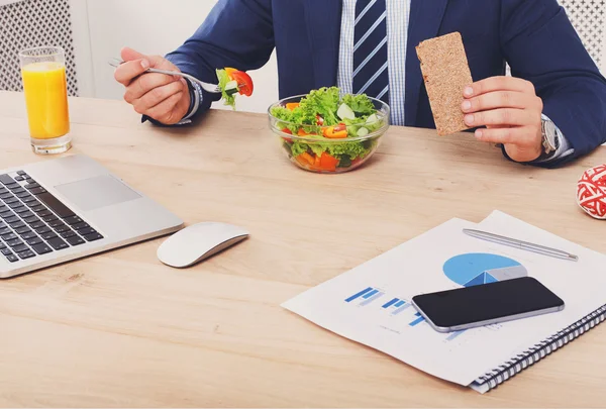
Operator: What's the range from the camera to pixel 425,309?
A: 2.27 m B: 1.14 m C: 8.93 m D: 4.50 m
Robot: B
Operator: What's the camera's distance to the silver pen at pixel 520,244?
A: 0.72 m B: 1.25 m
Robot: B
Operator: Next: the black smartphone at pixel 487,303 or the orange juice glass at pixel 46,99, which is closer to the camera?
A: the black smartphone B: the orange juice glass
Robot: A
